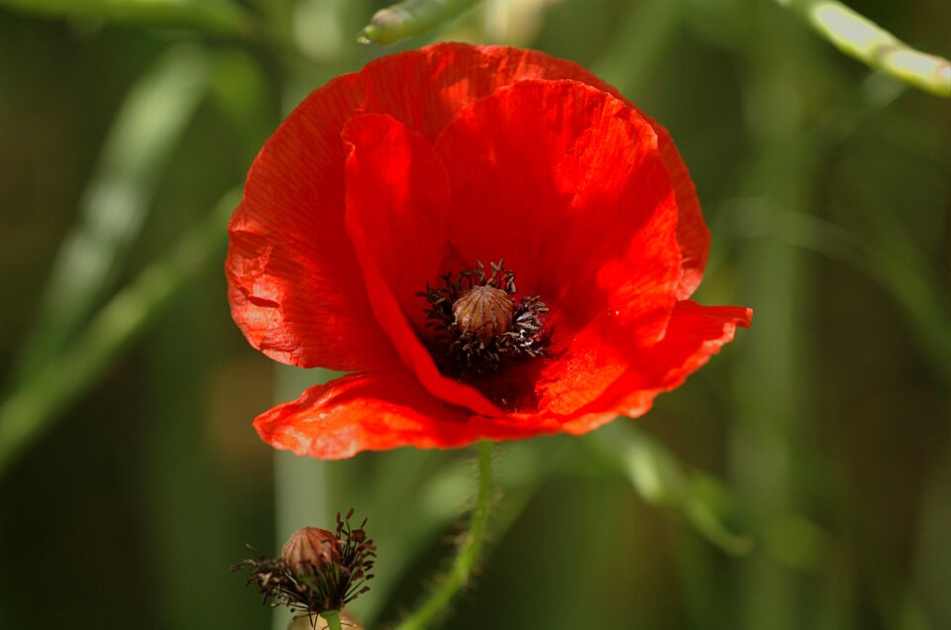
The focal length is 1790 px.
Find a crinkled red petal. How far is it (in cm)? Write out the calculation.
Pixel: (445, 424)
Endpoints: (266, 440), (746, 325)
Apparent size = √((746 − 266)² + (440 − 325)²) = 494 px
Physical size ≈ 6.3 cm
Depth = focal length × physical size ÷ apparent size = 1790 × 6.3 ÷ 494 = 22.8 cm
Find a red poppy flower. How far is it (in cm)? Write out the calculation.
Pixel: (436, 250)
Endpoints: (226, 262), (705, 246)
Apparent size = √((705 − 226)² + (262 − 246)²) = 479 px
Physical size ≈ 6.7 cm
Depth = focal length × physical size ÷ apparent size = 1790 × 6.7 ÷ 479 = 25.0 cm
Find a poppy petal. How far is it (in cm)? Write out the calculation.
Pixel: (503, 66)
Endpoints: (384, 57), (708, 233)
Apparent size = √((708 − 384)² + (233 − 57)²) = 369 px
Physical size ≈ 5.2 cm
Depth = focal length × physical size ÷ apparent size = 1790 × 5.2 ÷ 369 = 25.2 cm
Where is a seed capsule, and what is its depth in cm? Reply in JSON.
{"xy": [310, 551], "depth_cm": 23.6}
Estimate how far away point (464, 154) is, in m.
0.256
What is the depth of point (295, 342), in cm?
24.6
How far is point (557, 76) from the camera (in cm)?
25.0
